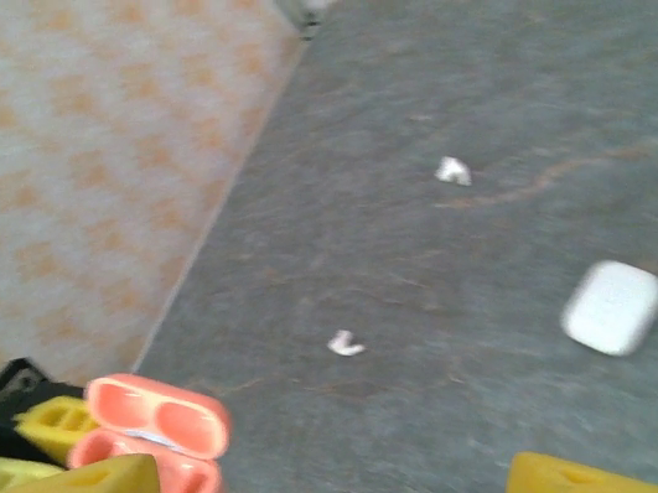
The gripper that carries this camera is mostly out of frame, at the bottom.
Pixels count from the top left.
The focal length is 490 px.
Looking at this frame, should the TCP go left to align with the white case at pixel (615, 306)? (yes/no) no
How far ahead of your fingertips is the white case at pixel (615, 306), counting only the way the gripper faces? 0.205 m
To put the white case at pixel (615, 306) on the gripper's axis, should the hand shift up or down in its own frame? down
